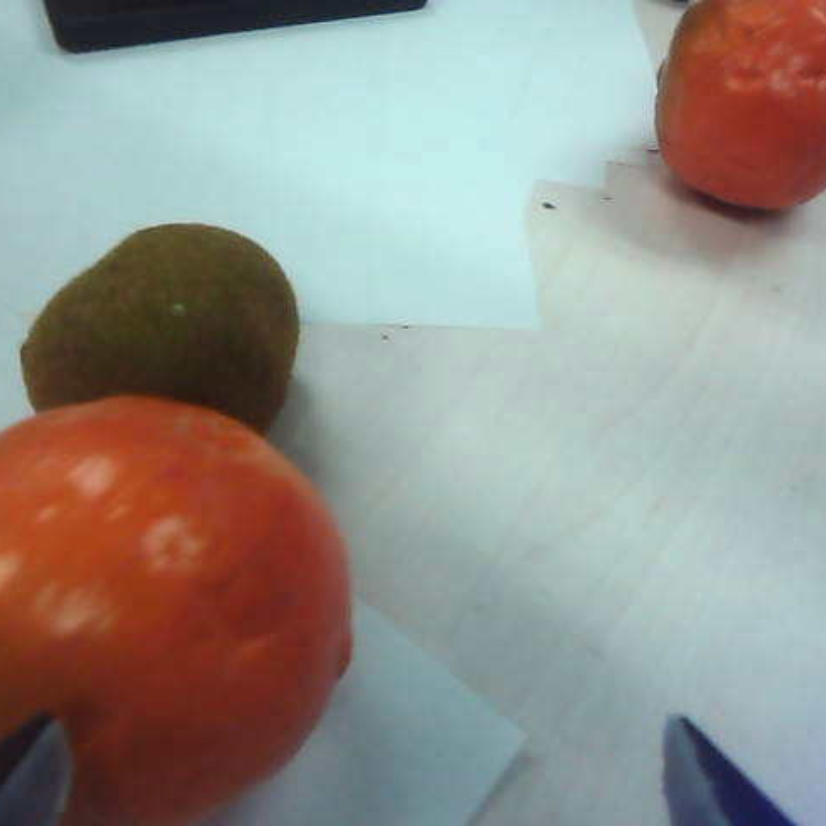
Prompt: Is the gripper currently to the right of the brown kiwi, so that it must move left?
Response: Yes

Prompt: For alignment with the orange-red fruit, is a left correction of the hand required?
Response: Yes

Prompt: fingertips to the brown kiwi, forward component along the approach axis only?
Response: 10 centimeters

